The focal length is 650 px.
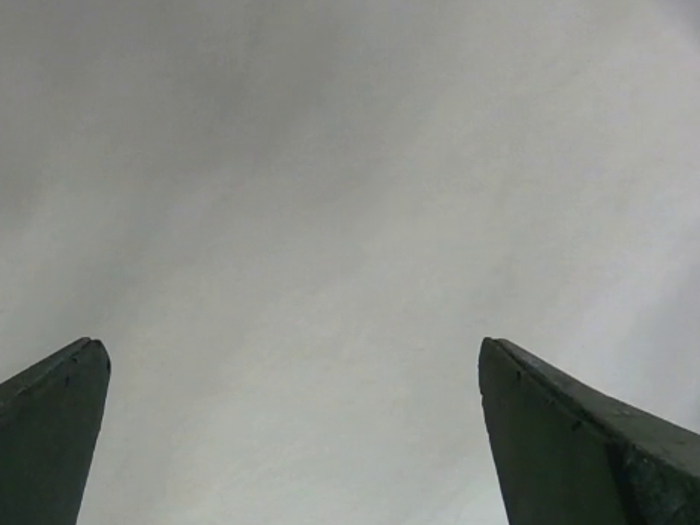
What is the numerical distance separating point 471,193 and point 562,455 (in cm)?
13.0

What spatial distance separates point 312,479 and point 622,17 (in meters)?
0.202

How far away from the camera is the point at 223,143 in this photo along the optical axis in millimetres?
182

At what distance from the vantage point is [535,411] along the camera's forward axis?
4.60 inches

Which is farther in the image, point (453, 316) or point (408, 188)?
point (453, 316)

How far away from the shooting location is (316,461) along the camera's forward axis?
26.3cm

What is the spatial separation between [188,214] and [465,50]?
3.74 inches

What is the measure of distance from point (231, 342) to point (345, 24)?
10.7 centimetres

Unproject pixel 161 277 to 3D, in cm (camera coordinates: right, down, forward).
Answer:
(-5.8, 0.5, 19.6)

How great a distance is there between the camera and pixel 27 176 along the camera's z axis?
167mm

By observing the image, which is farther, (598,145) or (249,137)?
(598,145)

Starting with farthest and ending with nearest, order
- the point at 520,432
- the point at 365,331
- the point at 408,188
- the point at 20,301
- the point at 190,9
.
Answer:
the point at 365,331 → the point at 408,188 → the point at 20,301 → the point at 190,9 → the point at 520,432

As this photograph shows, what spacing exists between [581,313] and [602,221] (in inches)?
1.68

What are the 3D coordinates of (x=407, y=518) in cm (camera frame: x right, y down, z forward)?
(2.6, 11.9, 30.4)

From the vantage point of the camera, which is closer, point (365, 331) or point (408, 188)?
point (408, 188)

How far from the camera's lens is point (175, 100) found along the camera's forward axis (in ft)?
0.562

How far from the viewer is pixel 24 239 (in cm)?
17.4

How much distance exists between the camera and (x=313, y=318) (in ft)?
0.740

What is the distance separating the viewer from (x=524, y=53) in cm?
20.3

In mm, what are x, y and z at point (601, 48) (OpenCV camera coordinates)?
(79, -68, 213)

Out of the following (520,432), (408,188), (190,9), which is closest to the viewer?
(520,432)

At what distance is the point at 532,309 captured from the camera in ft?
0.863
